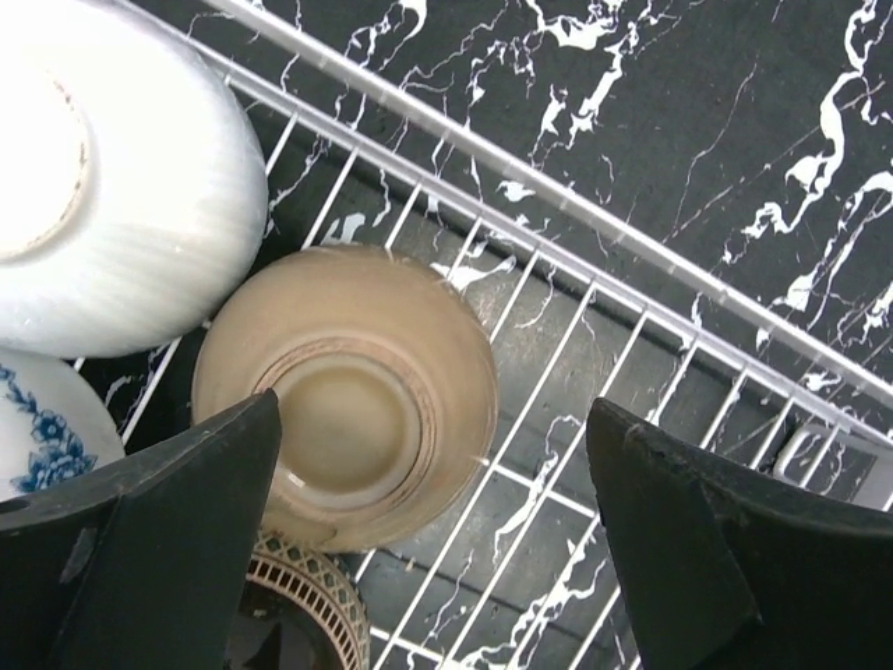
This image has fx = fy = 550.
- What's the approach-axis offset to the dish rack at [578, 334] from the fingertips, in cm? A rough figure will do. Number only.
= 9
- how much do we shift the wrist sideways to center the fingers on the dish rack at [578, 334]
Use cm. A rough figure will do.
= 7 right
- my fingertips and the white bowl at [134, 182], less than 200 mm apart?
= Yes
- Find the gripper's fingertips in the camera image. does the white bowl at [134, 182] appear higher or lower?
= Higher
